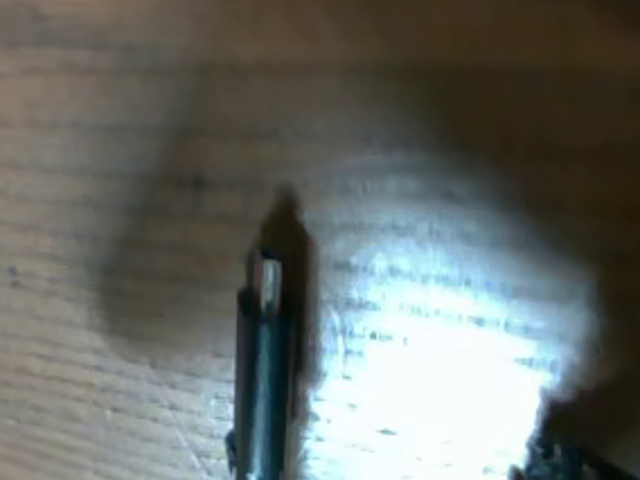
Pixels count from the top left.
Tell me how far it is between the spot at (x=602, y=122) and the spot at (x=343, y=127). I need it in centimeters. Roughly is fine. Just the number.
3
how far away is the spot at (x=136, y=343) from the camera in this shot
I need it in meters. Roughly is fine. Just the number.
0.11
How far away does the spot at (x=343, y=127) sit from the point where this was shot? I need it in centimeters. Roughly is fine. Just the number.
9
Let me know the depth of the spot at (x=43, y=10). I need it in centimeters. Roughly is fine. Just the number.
9
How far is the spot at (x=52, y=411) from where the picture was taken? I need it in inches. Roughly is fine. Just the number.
5
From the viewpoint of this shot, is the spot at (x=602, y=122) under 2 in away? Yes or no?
no
